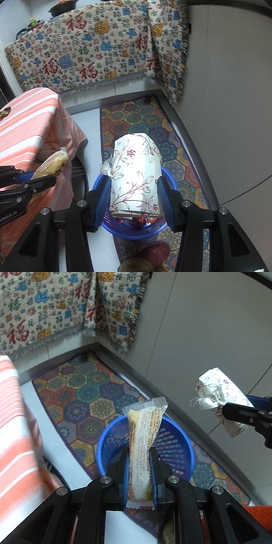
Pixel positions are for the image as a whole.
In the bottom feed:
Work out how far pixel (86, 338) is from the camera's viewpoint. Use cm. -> 81.7 cm
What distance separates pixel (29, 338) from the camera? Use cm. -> 51.9 cm
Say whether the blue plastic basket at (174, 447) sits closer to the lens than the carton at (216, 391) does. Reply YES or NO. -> NO
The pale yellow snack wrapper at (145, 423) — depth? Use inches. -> 4.8 in
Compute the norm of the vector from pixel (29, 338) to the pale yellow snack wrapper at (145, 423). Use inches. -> 30.2 in
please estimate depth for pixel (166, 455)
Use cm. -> 48.4 cm
